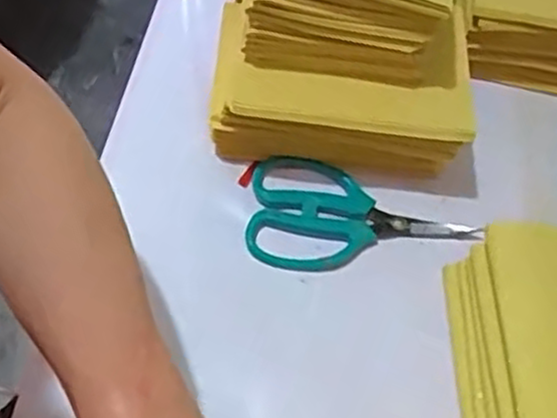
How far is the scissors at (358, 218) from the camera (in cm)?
50.3
